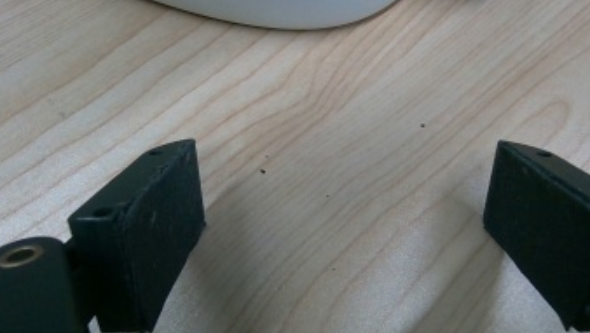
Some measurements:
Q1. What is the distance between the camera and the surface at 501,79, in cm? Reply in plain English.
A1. It's roughly 12.0 centimetres from the lens.

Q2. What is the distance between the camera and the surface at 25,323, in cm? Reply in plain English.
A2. It's roughly 5.1 centimetres from the lens.

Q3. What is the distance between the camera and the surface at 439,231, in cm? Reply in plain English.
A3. It's roughly 9.8 centimetres from the lens.

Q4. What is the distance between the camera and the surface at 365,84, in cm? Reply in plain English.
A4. It's roughly 12.0 centimetres from the lens.

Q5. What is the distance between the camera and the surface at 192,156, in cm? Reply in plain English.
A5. It's roughly 9.0 centimetres from the lens.

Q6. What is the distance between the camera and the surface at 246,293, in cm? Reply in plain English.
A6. It's roughly 9.4 centimetres from the lens.

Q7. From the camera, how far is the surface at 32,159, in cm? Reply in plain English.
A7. 11.3 centimetres.

